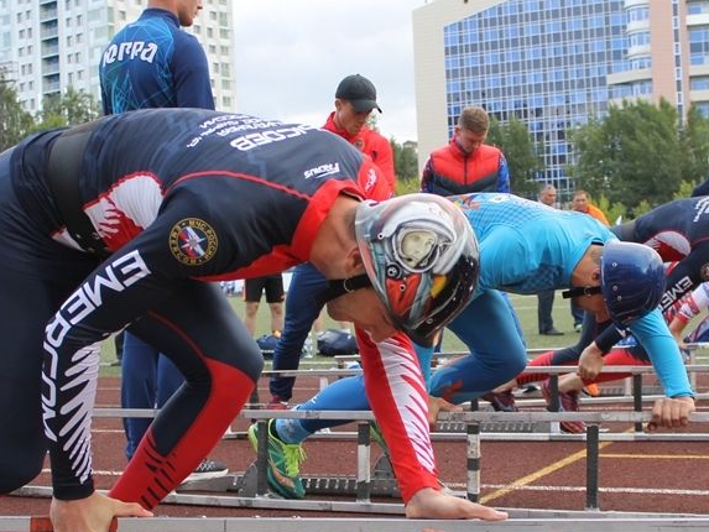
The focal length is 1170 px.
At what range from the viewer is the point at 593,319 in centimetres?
831

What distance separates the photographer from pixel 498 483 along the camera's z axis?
6757 millimetres

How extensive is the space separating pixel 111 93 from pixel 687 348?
5.19 m

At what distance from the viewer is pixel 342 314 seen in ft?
10.8

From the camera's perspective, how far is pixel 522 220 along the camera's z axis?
571 centimetres

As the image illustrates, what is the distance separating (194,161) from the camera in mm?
3097

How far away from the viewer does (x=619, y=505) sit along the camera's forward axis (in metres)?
6.10

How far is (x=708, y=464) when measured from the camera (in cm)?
719

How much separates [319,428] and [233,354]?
2.70 meters

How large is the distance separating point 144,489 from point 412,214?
1515 millimetres

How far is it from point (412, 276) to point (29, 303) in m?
1.29

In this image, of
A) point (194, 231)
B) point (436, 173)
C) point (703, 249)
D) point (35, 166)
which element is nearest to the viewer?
point (194, 231)

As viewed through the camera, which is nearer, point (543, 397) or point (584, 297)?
point (584, 297)

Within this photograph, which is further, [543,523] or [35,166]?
[35,166]

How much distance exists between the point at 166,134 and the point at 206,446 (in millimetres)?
1069

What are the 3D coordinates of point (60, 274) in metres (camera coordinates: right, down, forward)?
(-0.91, 0.03, 3.65)

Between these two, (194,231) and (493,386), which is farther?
(493,386)

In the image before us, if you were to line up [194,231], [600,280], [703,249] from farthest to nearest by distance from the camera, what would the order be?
[703,249] → [600,280] → [194,231]

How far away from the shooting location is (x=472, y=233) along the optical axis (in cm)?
307

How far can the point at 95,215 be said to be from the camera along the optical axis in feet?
11.1

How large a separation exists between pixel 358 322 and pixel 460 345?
13247 mm

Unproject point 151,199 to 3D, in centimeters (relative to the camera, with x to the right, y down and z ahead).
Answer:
(-54, -18, 318)

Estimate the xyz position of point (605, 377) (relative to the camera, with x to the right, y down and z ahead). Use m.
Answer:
(1.79, 0.80, 8.23)
